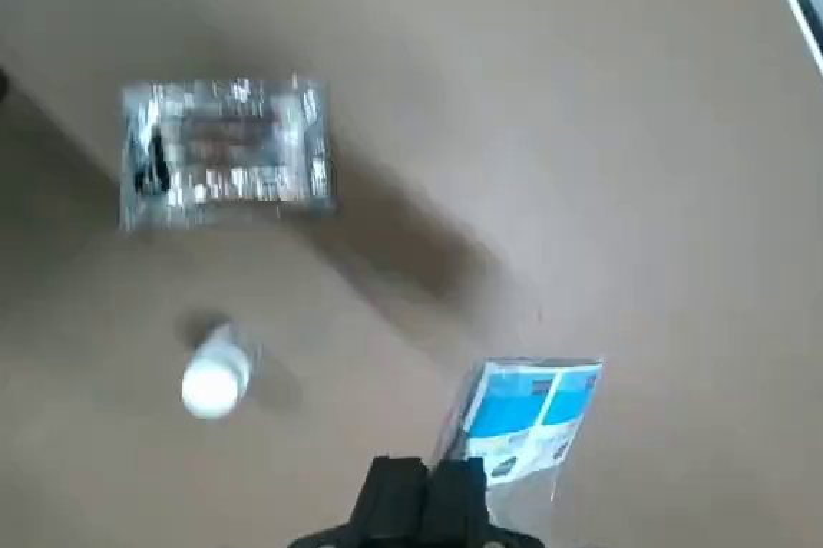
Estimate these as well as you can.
estimated depth of the foil packet (inches) = 11.9
the foil packet width (real) (inches) = 2.5
the foil packet size along longest axis (inches) = 4.4
